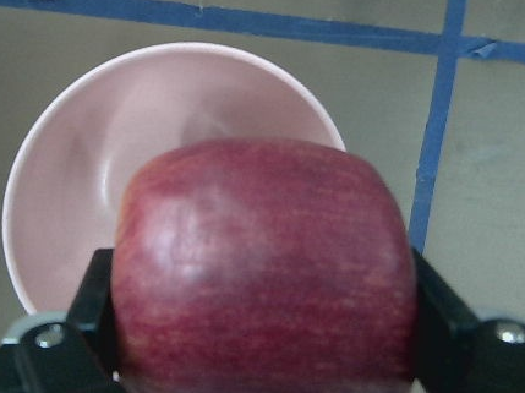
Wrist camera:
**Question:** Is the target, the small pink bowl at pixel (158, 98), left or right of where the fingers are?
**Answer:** left

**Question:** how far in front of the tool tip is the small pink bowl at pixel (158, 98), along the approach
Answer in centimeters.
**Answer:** 8.3

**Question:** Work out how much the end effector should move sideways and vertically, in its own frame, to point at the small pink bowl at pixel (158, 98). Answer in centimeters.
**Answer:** left 3.6, up 3.9

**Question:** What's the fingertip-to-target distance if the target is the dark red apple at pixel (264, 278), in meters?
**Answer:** 0.047

